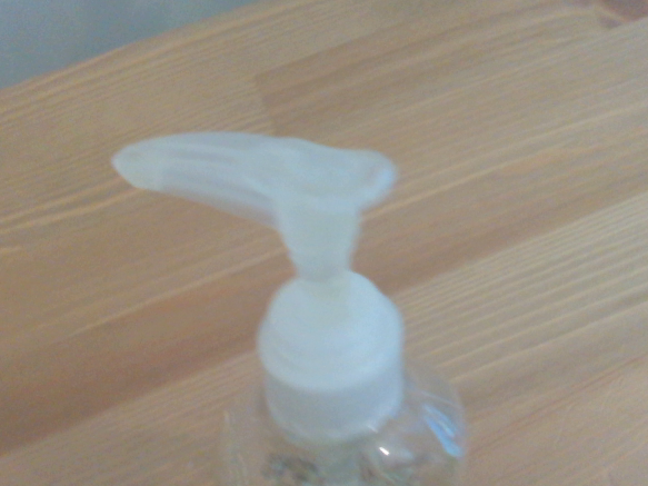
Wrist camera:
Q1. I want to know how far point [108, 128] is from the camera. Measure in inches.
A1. Approximately 12.4 inches.

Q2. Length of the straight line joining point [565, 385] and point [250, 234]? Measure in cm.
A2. Approximately 14.1 centimetres.

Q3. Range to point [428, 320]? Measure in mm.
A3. Approximately 270 millimetres.

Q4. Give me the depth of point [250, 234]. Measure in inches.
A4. Approximately 11.4 inches.

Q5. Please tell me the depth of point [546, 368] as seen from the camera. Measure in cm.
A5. Approximately 26.0 centimetres.

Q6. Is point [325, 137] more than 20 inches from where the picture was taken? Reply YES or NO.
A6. NO.

